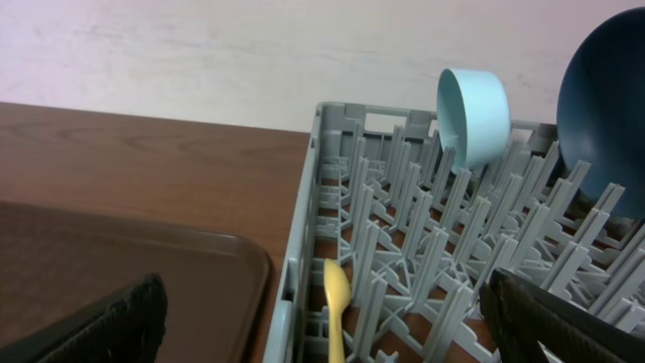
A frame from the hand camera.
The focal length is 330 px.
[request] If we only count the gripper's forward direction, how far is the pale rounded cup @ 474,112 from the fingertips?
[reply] 24.0cm
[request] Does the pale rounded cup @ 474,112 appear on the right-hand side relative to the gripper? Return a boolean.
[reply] true
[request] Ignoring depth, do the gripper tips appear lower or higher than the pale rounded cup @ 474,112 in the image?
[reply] lower
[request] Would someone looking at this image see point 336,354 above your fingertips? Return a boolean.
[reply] false
